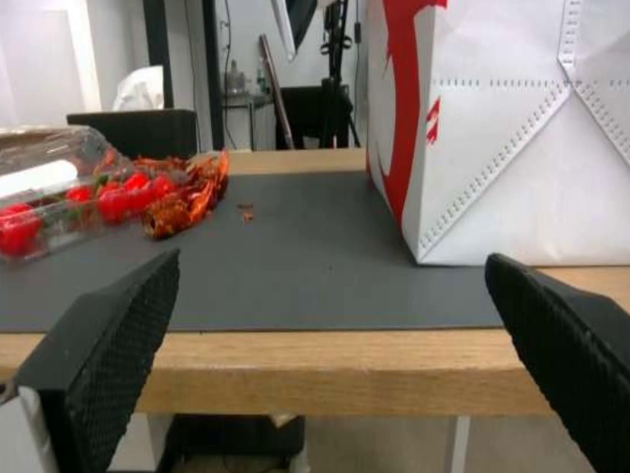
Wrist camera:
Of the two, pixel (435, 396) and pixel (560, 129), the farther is pixel (560, 129).
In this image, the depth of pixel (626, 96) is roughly 9.3 in.
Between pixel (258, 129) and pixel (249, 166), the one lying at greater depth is pixel (258, 129).
